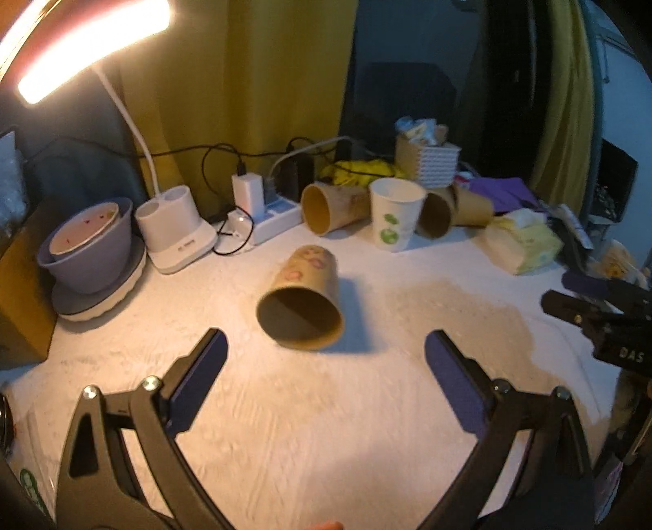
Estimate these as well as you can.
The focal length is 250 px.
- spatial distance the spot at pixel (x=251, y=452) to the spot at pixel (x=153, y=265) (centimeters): 27.0
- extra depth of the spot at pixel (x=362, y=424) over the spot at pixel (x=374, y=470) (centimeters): 3.0
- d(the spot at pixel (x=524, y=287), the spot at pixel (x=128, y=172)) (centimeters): 57.0
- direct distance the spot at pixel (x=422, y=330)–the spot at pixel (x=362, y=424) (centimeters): 11.2
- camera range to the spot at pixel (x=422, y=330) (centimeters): 22.9
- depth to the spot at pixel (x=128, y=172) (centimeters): 24.7
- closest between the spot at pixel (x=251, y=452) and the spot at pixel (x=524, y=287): spot at pixel (x=251, y=452)
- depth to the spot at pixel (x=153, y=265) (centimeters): 28.6
